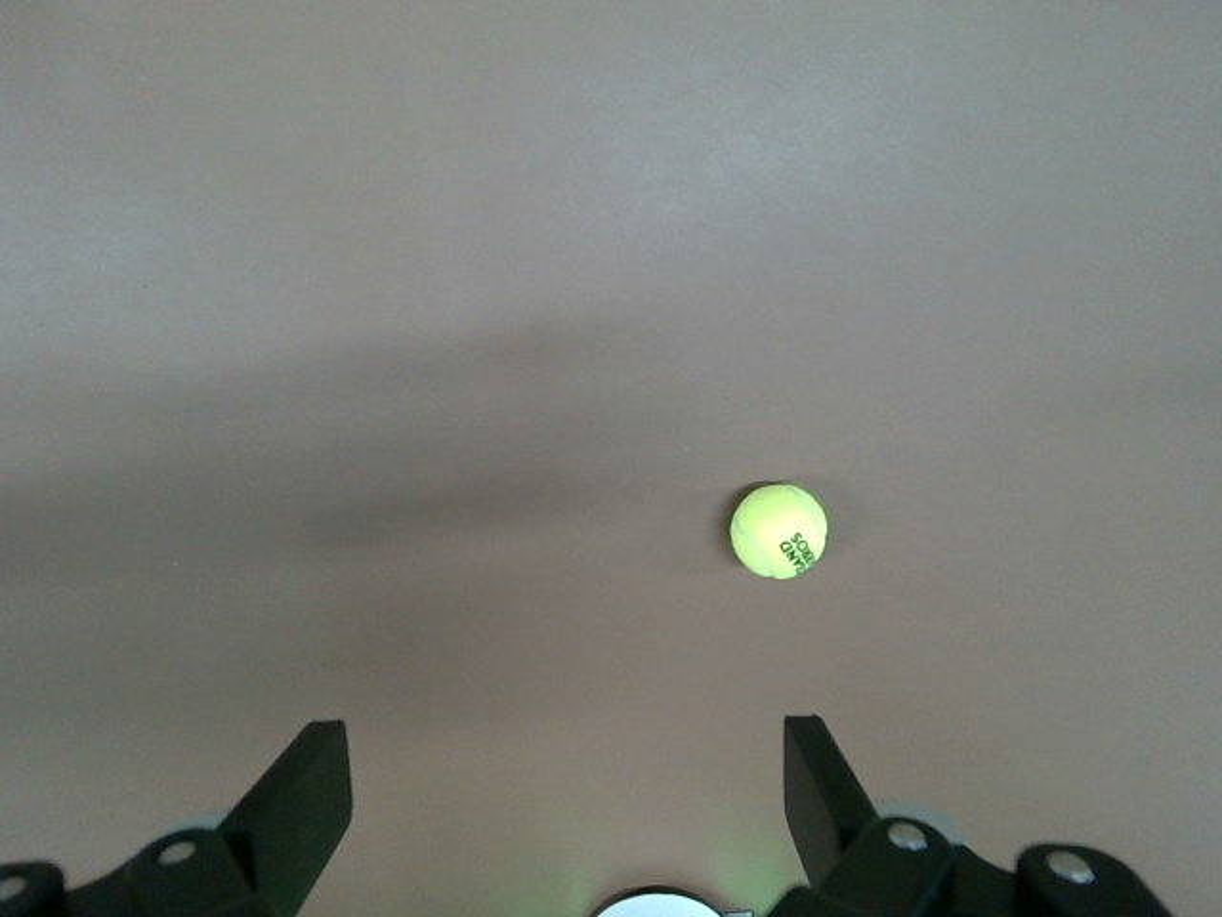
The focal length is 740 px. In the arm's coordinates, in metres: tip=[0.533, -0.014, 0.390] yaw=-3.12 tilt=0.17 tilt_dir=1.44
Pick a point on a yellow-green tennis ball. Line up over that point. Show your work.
Yellow-green tennis ball: at (778, 530)
Going straight down, the gripper lands at: (608, 394)
Error right in the picture: about 0.118 m
Error up in the picture: about -0.087 m
Picture right, in the arm's axes = (cos(yaw), sin(yaw)) = (cos(-3.12), sin(-3.12)) = (-1.000, -0.022)
Picture up, in the arm's axes = (-sin(yaw), cos(yaw)) = (0.022, -1.000)
Move = error right * picture right + error up * picture up = 0.118 * (-1.000, -0.022) + (-0.087) * (0.022, -1.000) = (-0.120, 0.084) m
New position = tip + move = (0.533, -0.014) + (-0.120, 0.084) = (0.413, 0.070) m
Distance to move = sqrt((-0.120)^2 + 0.084^2) = 0.146 m
Lined up to begin with (within 0.02 m)? 0.146 >= 0.02, so no
